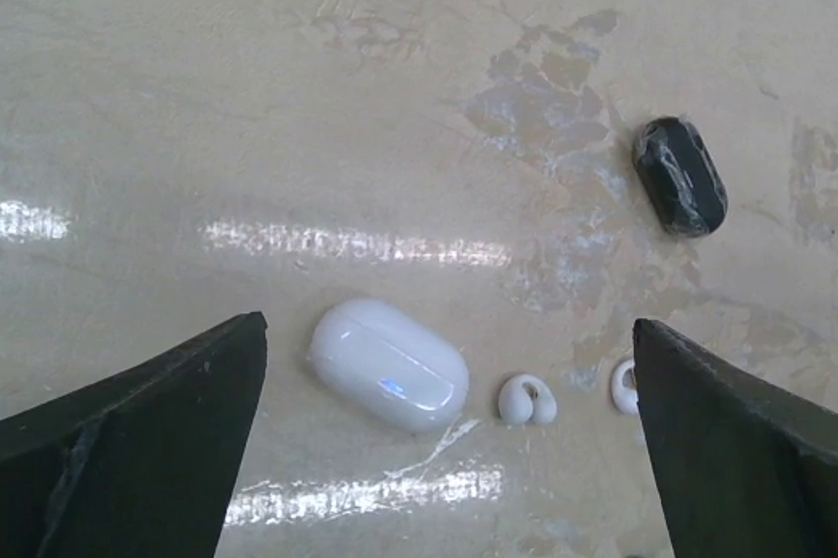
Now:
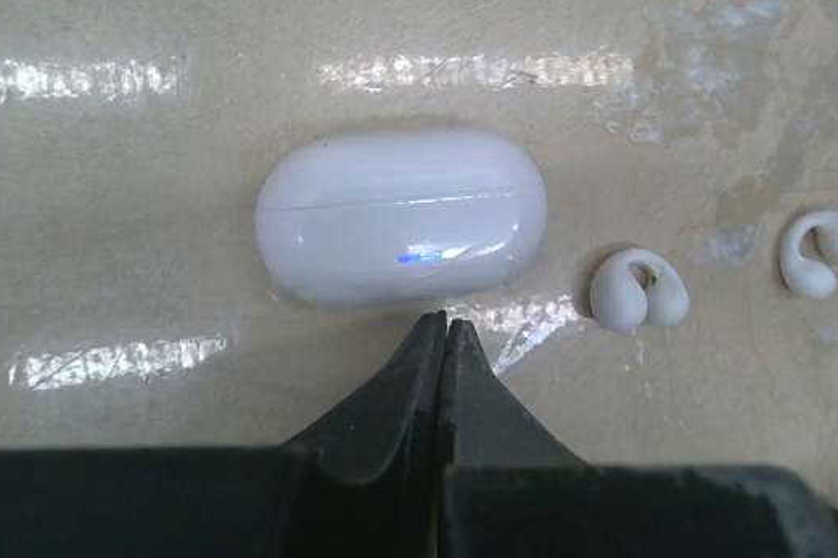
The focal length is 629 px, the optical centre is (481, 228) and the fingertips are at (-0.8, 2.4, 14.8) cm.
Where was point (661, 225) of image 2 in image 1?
[541, 361]
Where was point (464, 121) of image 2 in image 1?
[429, 294]
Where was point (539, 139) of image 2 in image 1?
[472, 304]
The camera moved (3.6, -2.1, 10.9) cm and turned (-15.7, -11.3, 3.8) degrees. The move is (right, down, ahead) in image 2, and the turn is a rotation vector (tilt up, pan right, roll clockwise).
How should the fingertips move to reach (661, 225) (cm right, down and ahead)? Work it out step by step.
In image 1: (541, 361)
Lens distortion: small
Without the rotation = (541, 361) rotated by (15.7, 11.3, -3.8) degrees = (672, 179)
Shift in y = 179 - 225 = -46 px
Pixels from centre = 179 - 228 = -49 px
Depth = (focal length * move down - pixels from centre * move ahead) / shift = (629 * (-2.1) - (-49) * 10.9) / (-46) = (-1320.9 - (-534.1)) / (-46) = -786.8 / (-46) = 17.1 cm
Right of the camera = (x - centre x) * depth / focal length = (661 - 481) * 17.1 / 629 = 4.9 cm
Down from the camera = (y - centre y) * depth / focal length = (225 - 228) * 17.1 / 629 = -0.1 cm
Offset = (right, down, depth) - fingertips = (4.9, -0.1, 17.1) - (-0.8, 2.4, 14.8) = (5.7, -2.5, 2.3) cm
Would closing now pinch that exact spot? no
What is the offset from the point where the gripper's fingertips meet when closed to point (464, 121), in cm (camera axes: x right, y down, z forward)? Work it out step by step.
In image 1: (429, 294)
Lens distortion: small
Without the rotation = (429, 294) rotated by (15.7, 11.3, -3.8) degrees = (553, 119)
Shift in x = 553 - 464 = 89 px
Pixels from centre = 553 - 481 = 72 px
Depth = (focal length * move right - pixels from centre * move ahead) / shift = (629 * 3.6 - 72 * 10.9) / 89 = (2264.4 - 784.8) / 89 = 1479.6 / 89 = 16.6 cm
Right of the camera = (x - centre x) * depth / focal length = (464 - 481) * 16.6 / 629 = -0.4 cm
Down from the camera = (y - centre y) * depth / focal length = (121 - 228) * 16.6 / 629 = -2.8 cm
Offset = (right, down, depth) - fingertips = (-0.4, -2.8, 16.6) - (-0.8, 2.4, 14.8) = (0.4, -5.2, 1.8) cm
Would closing now pinch that exact spot? no
